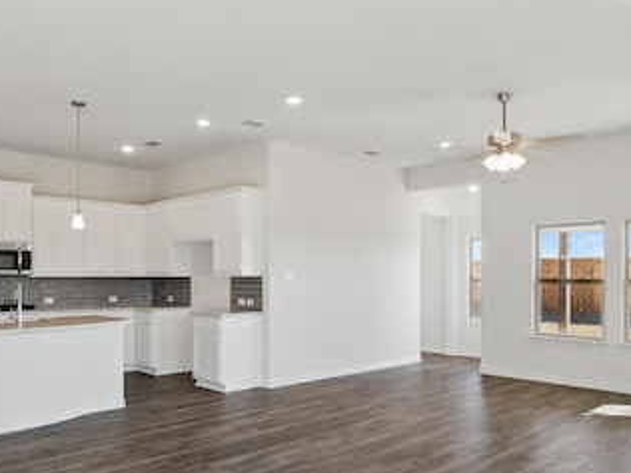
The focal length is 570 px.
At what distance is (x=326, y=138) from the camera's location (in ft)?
23.9

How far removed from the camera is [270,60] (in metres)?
4.68

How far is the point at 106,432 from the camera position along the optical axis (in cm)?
502

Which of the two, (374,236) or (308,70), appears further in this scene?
(374,236)

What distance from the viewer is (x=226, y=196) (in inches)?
286

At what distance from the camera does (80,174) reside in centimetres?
841

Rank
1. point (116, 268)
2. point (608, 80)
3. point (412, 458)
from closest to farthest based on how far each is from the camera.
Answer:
point (412, 458), point (608, 80), point (116, 268)

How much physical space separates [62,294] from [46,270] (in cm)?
61

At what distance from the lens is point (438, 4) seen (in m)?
3.77

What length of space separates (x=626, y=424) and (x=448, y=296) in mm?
4898

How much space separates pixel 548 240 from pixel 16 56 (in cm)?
661

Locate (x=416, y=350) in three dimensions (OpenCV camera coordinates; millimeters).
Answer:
(1617, 1871, 9246)

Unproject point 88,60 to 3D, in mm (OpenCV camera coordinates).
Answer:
(-1826, -1394, 4600)

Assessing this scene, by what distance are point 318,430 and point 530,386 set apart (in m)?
3.46

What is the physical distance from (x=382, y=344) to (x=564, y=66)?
4.94 meters

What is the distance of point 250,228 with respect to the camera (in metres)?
7.13

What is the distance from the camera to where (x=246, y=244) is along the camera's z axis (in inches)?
278

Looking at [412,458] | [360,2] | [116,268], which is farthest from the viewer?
[116,268]

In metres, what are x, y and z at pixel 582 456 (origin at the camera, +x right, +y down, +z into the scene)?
(2.11, 1.76, 4.53)

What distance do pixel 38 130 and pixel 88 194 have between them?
1.87m

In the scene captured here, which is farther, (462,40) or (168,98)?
(168,98)

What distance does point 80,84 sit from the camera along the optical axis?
5.15 metres

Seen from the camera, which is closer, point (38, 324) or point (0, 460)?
point (0, 460)
